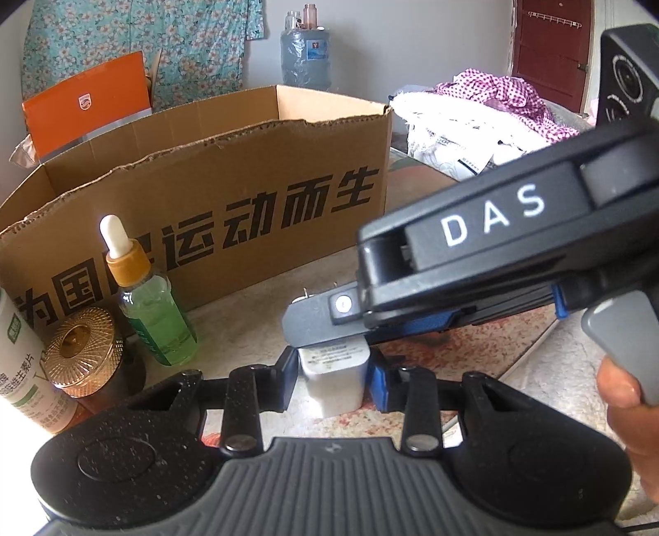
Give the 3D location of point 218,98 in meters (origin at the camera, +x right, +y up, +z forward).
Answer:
(-0.135, 0.218, 0.302)

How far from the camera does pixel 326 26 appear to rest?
135.4 cm

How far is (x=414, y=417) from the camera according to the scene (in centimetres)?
7.2

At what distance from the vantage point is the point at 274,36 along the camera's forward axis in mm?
1294

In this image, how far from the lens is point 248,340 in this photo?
18.6cm

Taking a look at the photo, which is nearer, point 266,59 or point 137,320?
point 137,320

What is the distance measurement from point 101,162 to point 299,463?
0.378m

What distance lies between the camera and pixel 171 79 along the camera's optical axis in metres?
1.203

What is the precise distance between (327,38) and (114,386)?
1732mm

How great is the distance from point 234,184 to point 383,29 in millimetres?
2098

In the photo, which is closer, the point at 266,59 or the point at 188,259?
the point at 188,259

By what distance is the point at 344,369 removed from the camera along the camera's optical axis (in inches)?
4.38

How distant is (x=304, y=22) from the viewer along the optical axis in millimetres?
1170

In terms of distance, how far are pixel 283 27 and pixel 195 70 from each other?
1.802 feet

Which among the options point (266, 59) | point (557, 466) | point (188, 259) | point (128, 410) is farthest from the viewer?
point (266, 59)

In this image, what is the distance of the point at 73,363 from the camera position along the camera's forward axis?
0.377 feet

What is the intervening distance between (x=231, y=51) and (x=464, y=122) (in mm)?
1459

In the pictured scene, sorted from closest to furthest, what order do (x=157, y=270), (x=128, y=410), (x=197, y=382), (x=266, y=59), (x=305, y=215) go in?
(x=128, y=410) → (x=197, y=382) → (x=157, y=270) → (x=305, y=215) → (x=266, y=59)

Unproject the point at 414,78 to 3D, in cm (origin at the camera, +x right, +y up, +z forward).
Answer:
(60.1, 146.9, 181.8)

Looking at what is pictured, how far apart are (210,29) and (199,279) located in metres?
1.702

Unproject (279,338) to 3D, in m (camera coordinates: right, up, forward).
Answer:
(-0.032, -0.035, 0.188)

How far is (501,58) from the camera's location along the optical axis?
6.418 feet

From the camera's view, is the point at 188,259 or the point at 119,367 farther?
the point at 188,259
